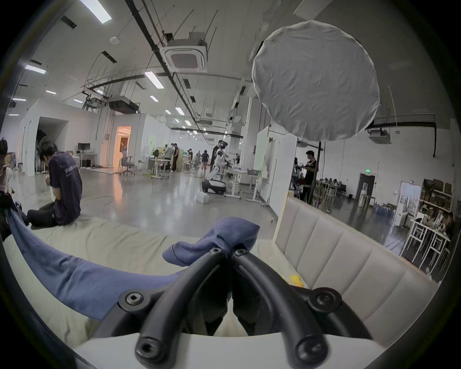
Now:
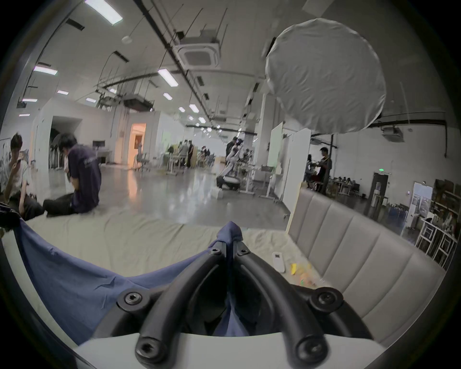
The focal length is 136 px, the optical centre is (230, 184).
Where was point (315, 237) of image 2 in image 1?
[302, 249]
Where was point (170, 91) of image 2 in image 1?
[156, 94]
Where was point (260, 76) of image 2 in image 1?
[246, 79]
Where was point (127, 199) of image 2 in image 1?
[112, 204]
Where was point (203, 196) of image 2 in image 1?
[189, 200]
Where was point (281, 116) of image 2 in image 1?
[267, 119]
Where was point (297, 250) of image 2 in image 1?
[284, 261]
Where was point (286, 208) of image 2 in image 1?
[273, 211]
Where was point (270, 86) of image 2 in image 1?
[256, 91]
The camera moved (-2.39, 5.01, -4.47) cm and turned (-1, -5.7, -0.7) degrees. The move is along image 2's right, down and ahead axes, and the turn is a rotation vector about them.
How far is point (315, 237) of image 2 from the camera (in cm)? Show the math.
Match in image 1: (302, 249)
Lens distortion: too large to triangulate
Depth: about 59.4 cm
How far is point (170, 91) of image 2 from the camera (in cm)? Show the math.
Match in image 1: (156, 94)
Lens distortion: too large to triangulate
Depth: about 555.1 cm
